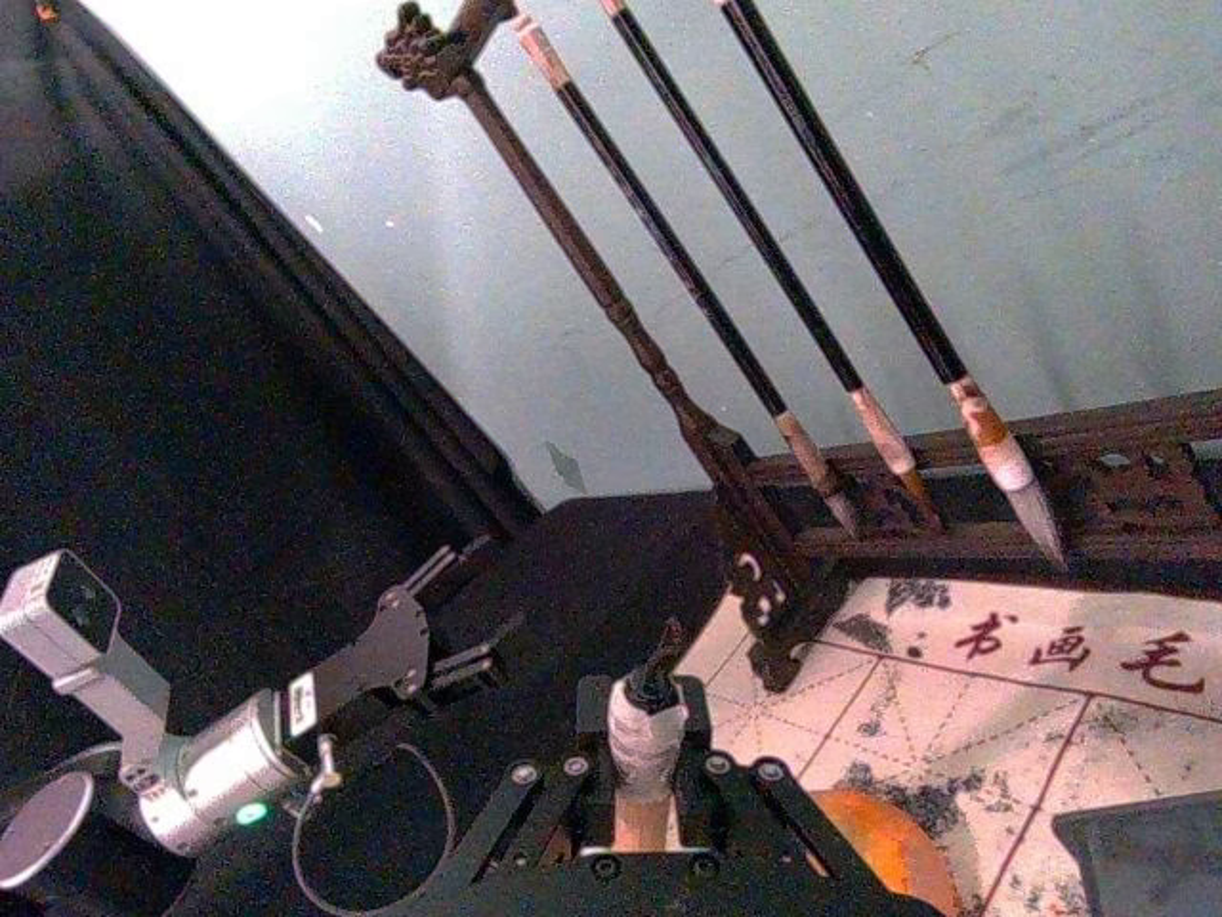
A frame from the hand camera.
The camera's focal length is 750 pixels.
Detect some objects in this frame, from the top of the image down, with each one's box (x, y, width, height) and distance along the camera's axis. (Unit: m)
- dark wooden brush rack: [718, 390, 504, 300], 0.238 m
- white calligraphy practice sheet: [680, 579, 542, 338], 0.299 m
- orange round object: [811, 789, 149, 128], 0.248 m

